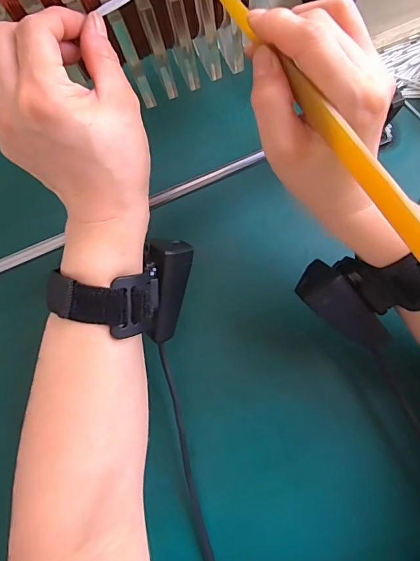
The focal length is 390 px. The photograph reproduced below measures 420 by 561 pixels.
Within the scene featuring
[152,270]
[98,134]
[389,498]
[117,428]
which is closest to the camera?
[98,134]

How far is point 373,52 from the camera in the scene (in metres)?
0.179

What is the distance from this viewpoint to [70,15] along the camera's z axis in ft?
0.613

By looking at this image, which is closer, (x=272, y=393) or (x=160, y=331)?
(x=160, y=331)

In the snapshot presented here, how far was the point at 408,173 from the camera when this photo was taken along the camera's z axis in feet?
1.122

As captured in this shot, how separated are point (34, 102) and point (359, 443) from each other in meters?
0.328

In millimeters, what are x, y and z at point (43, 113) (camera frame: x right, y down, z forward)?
(-78, -79, 173)

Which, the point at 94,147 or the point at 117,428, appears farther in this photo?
the point at 117,428

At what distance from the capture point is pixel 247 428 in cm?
34.3

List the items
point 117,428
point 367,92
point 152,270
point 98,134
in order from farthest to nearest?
point 152,270, point 117,428, point 98,134, point 367,92

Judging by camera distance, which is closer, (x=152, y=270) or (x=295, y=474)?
(x=152, y=270)

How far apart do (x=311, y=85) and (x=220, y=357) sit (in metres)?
0.242

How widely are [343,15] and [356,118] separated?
59 millimetres

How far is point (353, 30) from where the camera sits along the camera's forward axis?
0.173 metres

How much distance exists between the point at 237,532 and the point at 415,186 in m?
0.317

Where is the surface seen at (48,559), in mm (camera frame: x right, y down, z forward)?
(-81, 136, 228)

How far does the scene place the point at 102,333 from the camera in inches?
9.13

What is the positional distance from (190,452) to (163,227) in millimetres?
183

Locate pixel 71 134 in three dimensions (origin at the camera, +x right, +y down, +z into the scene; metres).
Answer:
(-0.068, -0.073, 0.183)

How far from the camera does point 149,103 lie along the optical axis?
0.292 meters

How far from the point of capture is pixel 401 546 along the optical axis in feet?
1.038

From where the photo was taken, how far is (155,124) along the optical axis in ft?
1.005

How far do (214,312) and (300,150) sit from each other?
195 mm
